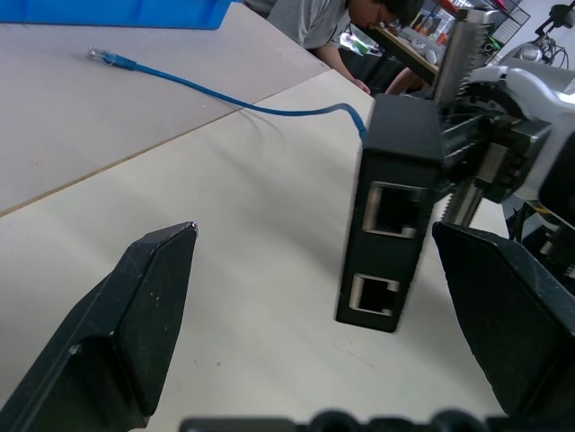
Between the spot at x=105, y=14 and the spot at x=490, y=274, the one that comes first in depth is the spot at x=490, y=274.
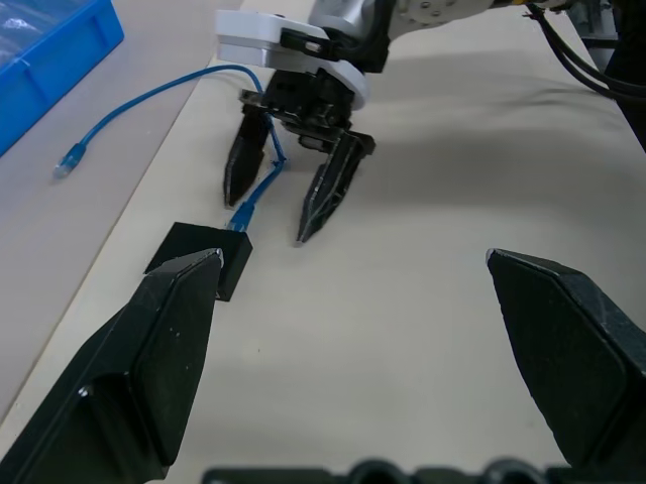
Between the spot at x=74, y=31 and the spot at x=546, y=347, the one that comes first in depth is the spot at x=546, y=347.
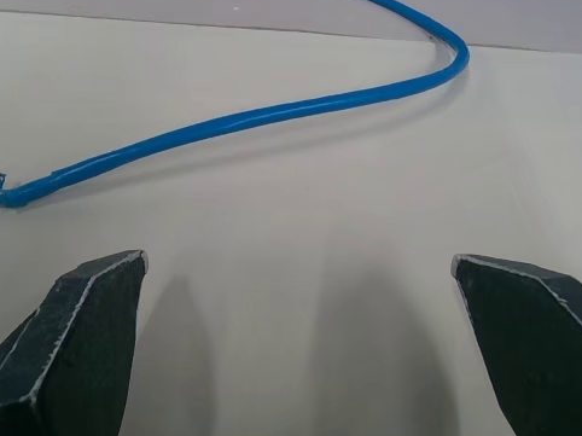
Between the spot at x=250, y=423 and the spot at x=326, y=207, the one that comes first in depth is the spot at x=250, y=423.
